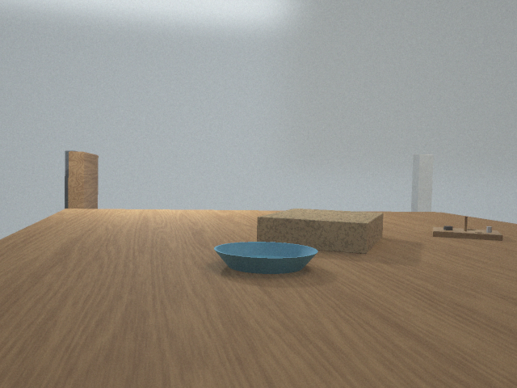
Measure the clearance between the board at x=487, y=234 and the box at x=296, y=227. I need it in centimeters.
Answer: Around 10.1 centimeters.
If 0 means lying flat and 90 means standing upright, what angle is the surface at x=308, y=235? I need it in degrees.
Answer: Around 90°.
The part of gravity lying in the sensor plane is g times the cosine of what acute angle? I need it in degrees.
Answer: Around 3°.
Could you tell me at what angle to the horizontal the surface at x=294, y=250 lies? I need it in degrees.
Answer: Around 50°.
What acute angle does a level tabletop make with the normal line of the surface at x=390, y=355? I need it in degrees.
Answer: Around 90°.
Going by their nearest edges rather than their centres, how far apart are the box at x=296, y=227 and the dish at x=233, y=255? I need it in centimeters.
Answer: Around 8.9 centimeters.
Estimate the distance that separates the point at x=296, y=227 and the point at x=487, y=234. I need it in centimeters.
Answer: Around 37.9 centimeters.
